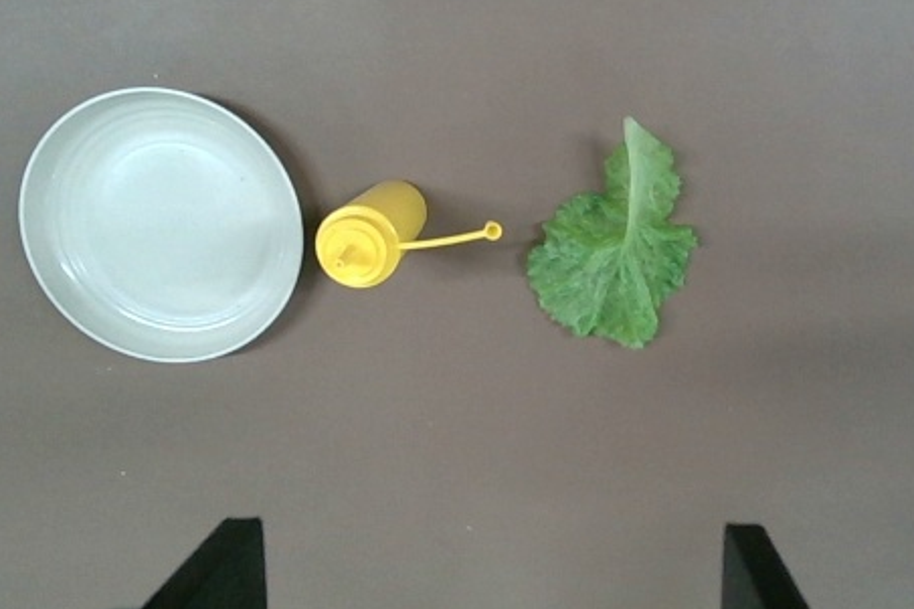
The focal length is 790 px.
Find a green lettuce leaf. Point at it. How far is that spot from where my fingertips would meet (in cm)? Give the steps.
Where the fingertips would meet: pixel (501, 541), depth ≈ 16.4 cm
Green lettuce leaf: pixel (609, 262), depth ≈ 57.4 cm
Ahead = object depth - fingertip depth = 57.4 - 16.4 = 41.0 cm
Right of the fingertips ≈ 5.2 cm
Down from the fingertips ≈ -5.6 cm
Distance = √(ahead² + right² + down²) = √(41.0² + 5.2² + (-5.6)²) = 41.7 cm
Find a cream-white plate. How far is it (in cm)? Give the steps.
Position in the image: (158, 211)
Edge pixels: (21, 224), (302, 224)
Apparent size = 302 - 21 = 281 px
Real size ≈ 19.5 cm
Depth = focal length · real size / apparent size = 790 · 19.5 / 281 = 54.8 cm
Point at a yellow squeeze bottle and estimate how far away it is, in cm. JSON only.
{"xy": [367, 237], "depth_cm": 42.8}
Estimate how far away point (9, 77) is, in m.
0.548
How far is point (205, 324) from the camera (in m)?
0.584
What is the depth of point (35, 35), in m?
0.542
